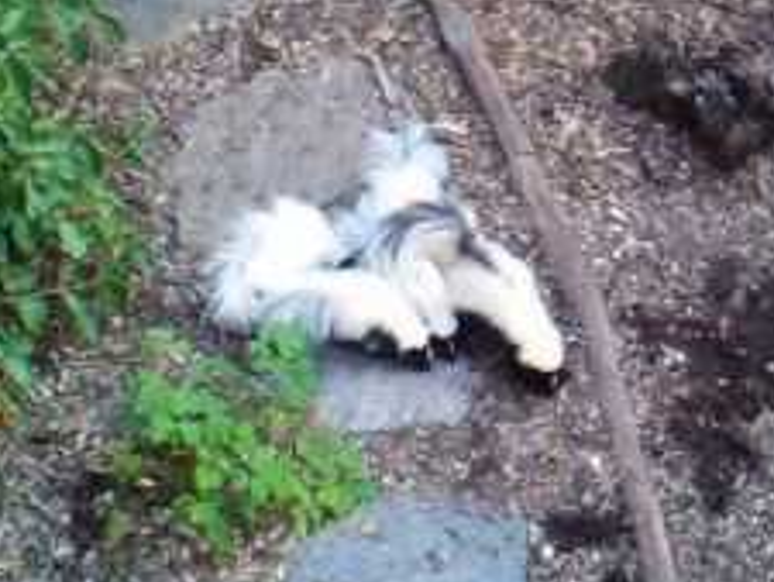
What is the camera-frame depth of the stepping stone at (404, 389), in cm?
331.6
